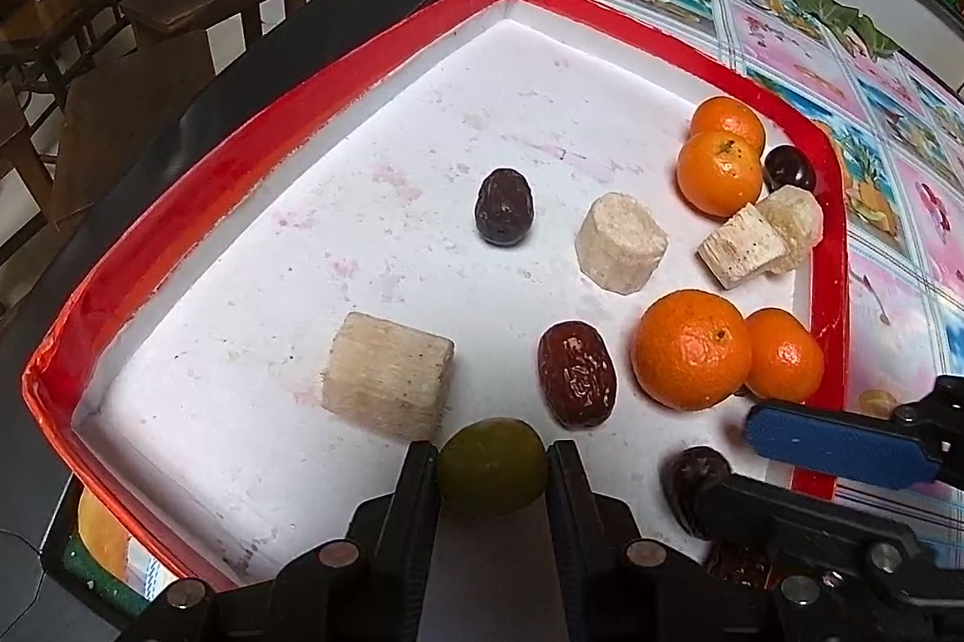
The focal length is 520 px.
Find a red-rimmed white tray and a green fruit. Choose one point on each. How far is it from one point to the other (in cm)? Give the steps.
Red-rimmed white tray: pixel (175, 376), depth ≈ 12.8 cm
Green fruit: pixel (490, 467), depth ≈ 11.1 cm
Offset across the image ≈ 9.2 cm
Depth offset = 12.8 − 11.1 = 1.7 cm
Total distance = √(offset across the image² + depth offset²) = √(9.2² + 1.7²) = 9.4 cm
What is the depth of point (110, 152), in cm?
51.5
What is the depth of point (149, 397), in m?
0.123
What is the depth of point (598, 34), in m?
0.249
